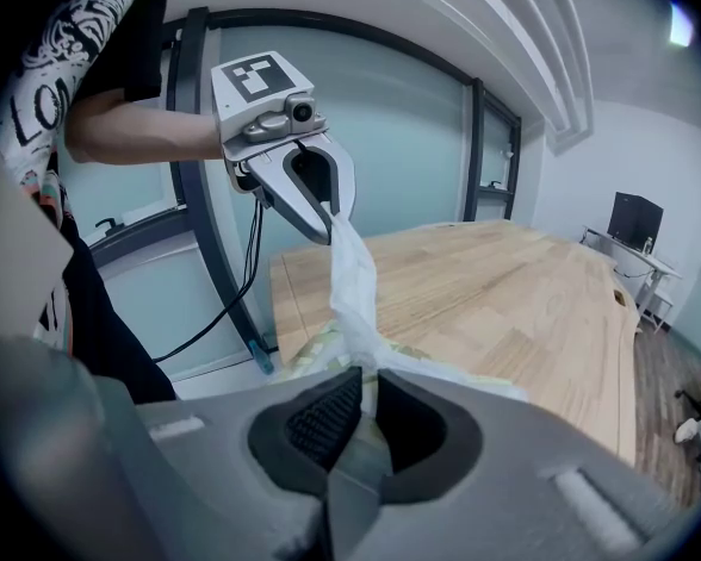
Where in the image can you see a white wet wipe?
(352, 280)

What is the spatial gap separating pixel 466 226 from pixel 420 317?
706 millimetres

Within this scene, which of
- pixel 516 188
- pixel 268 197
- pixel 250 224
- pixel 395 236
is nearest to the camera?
pixel 268 197

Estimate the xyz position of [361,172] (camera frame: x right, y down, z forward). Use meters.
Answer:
(0.054, -0.587, 0.888)

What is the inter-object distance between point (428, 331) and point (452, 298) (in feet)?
0.311

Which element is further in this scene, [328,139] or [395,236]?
[395,236]

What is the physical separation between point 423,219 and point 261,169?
1287 millimetres

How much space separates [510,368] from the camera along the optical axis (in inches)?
5.62

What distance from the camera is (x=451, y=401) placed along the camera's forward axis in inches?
2.23

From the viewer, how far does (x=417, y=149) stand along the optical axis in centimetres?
94.4

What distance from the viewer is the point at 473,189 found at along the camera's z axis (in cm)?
115.9

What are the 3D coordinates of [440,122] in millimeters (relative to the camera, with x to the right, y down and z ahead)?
(592, -1093, 903)

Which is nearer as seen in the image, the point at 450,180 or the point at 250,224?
the point at 250,224

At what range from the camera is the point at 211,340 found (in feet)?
2.907

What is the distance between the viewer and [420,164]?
3.286 ft

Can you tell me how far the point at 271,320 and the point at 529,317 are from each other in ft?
3.644

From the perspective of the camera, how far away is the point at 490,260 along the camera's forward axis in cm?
38.9

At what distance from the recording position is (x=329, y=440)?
2.64 inches
